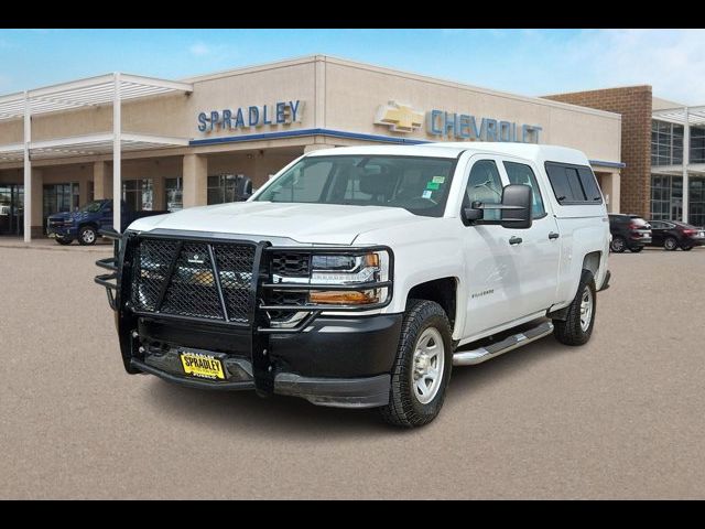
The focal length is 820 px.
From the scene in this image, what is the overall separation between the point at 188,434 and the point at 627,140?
135ft

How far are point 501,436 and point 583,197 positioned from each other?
4630 mm

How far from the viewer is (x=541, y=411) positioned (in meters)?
6.07

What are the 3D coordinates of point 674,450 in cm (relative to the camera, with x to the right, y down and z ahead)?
(202, 117, 514)

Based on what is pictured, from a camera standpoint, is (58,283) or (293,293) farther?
(58,283)

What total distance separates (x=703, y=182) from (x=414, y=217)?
164 feet

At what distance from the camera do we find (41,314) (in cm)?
1077

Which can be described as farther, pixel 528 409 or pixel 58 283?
pixel 58 283

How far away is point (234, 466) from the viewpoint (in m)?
4.74

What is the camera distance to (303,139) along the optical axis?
2603cm

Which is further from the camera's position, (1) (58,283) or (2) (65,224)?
(2) (65,224)

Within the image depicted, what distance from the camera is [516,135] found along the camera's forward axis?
33.3 m

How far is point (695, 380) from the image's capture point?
283 inches

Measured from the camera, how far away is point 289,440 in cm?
530

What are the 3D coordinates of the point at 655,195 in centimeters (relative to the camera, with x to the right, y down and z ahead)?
(1775, -403, 4784)

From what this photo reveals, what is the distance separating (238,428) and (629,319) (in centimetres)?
704

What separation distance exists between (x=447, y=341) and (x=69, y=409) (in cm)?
279

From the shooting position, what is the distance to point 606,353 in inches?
335

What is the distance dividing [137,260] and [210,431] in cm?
129

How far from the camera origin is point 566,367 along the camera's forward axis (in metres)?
7.75

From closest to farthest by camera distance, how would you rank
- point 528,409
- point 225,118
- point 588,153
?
point 528,409, point 225,118, point 588,153

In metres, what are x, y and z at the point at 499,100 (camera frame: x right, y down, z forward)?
(5.86, -6.52, 32.62)

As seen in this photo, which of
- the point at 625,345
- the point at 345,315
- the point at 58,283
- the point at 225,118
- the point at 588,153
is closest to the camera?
the point at 345,315
